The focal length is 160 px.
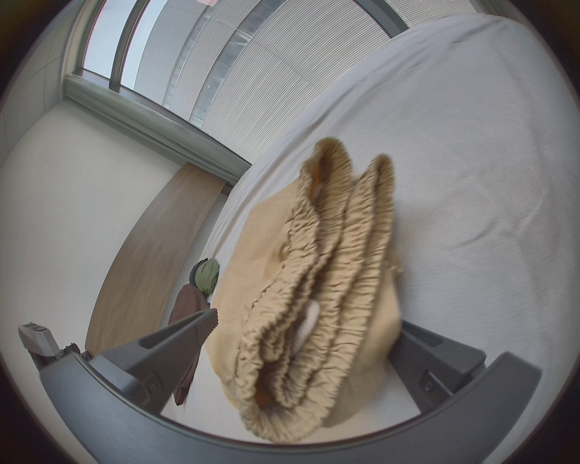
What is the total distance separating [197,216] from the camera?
3.335ft

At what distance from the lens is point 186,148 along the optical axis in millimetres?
984

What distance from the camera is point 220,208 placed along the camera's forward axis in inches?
47.75

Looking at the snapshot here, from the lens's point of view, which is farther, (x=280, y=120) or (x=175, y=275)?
(x=280, y=120)

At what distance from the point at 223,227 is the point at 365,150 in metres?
0.688

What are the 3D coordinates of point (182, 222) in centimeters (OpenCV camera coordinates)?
(-72.4, -6.5, 93.3)

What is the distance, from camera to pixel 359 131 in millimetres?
185

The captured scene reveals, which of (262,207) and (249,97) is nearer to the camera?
(262,207)

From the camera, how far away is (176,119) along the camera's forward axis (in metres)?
0.869

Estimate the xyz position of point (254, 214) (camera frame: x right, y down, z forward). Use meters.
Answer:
(-0.056, -0.029, 0.247)

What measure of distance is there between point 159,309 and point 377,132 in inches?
43.20

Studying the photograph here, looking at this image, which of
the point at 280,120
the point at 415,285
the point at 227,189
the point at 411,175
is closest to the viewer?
the point at 415,285

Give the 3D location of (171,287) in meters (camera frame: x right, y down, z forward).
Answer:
(-0.678, 0.317, 0.737)

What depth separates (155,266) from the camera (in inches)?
28.63

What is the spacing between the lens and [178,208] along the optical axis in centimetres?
94.9

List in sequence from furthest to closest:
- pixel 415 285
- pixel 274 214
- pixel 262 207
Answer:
pixel 262 207, pixel 274 214, pixel 415 285

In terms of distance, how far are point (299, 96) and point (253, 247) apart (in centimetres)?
107.0

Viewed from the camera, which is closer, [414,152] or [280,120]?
[414,152]

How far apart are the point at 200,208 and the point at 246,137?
0.634 metres

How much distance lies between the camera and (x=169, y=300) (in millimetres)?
716

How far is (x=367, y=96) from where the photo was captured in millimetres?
214

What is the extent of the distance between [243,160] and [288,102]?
0.539 meters

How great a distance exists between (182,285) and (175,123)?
1.134 m
